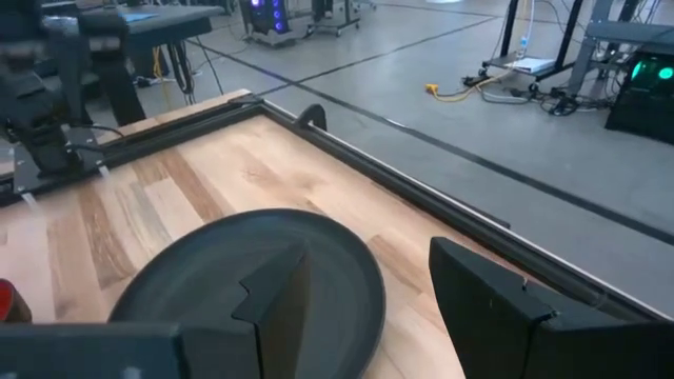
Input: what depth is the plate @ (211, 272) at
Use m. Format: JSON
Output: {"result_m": 0.37}
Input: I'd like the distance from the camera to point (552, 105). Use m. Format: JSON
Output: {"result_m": 2.63}
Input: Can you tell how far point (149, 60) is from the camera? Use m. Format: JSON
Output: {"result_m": 3.55}
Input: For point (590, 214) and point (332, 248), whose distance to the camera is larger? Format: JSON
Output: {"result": "point (590, 214)"}
